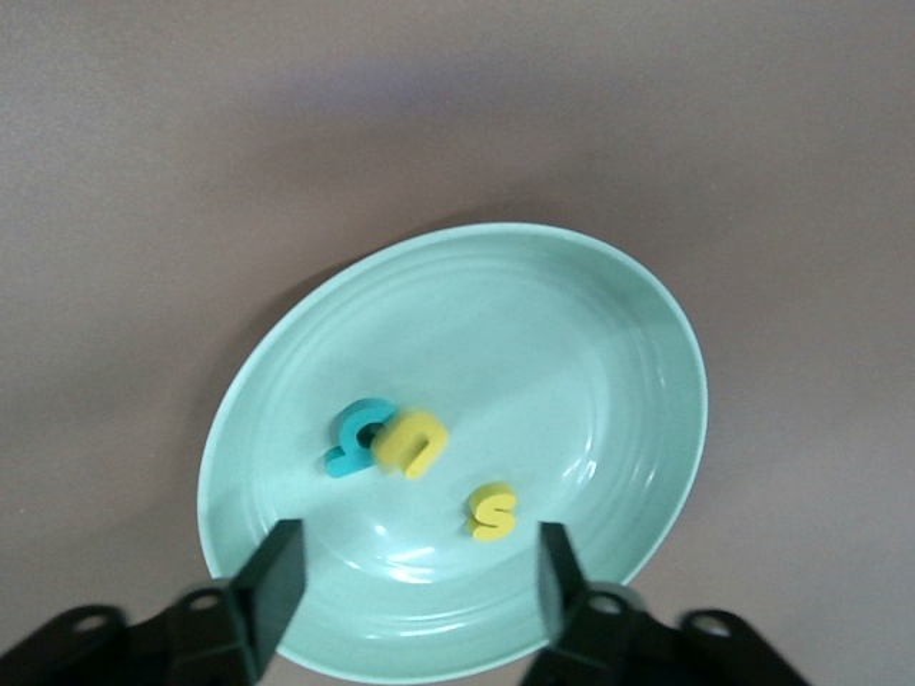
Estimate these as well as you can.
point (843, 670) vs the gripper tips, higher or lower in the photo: lower
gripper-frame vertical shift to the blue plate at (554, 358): up: 0.05 m
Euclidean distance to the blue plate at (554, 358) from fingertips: 0.09 m
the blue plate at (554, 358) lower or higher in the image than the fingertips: higher
